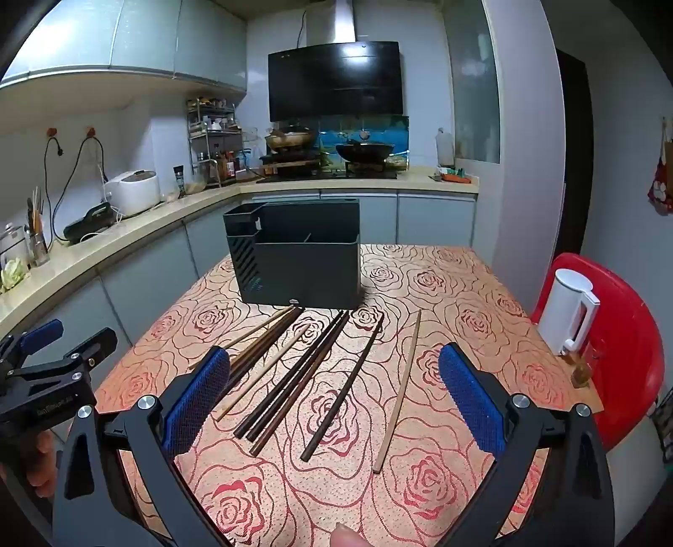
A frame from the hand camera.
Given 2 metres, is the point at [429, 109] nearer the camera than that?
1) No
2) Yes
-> 2
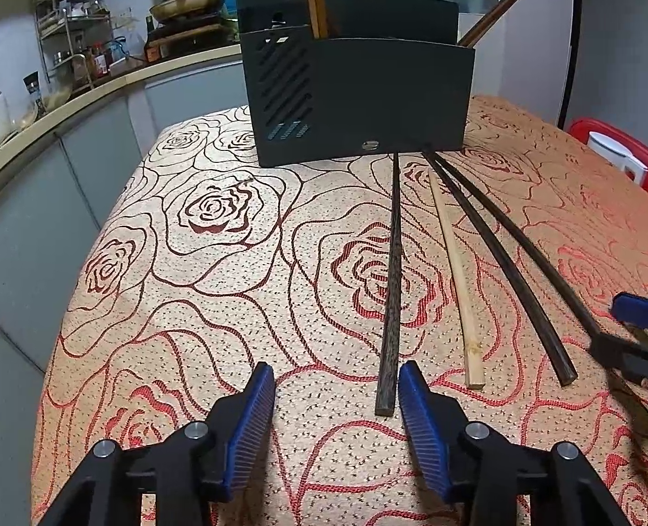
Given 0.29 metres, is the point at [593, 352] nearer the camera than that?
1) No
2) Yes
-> 2
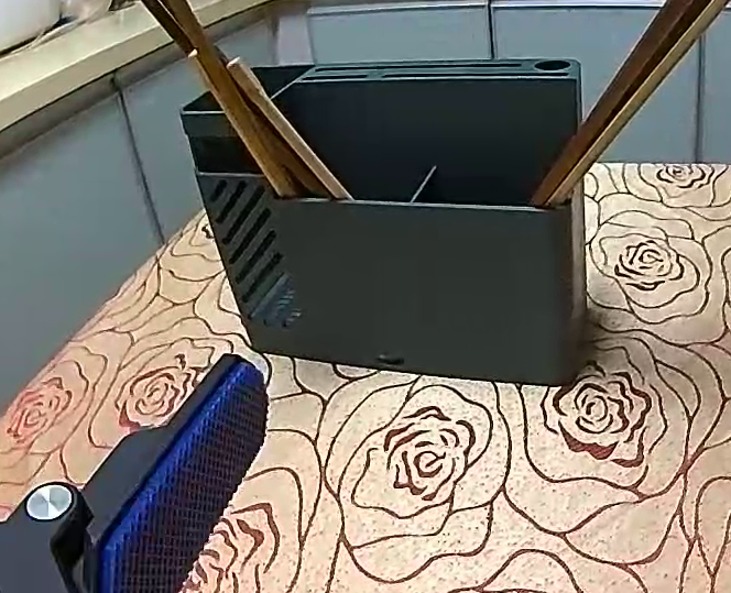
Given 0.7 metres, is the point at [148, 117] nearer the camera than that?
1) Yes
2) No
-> 2
